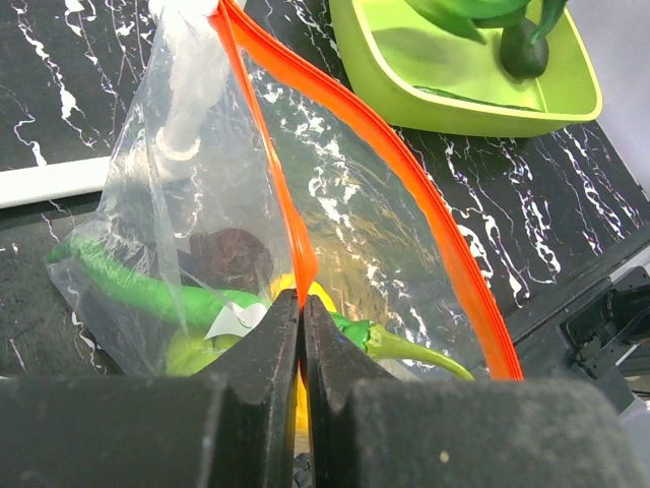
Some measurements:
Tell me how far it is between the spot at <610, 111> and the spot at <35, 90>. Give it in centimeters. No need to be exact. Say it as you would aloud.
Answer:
eighty-one centimetres
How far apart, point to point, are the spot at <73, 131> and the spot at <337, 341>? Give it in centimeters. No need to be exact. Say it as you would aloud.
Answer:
thirty-five centimetres
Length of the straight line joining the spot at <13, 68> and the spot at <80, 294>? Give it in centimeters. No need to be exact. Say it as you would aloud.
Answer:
twenty centimetres
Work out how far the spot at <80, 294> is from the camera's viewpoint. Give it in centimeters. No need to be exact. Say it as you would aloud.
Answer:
thirty-one centimetres
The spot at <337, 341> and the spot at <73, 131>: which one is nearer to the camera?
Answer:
the spot at <337, 341>
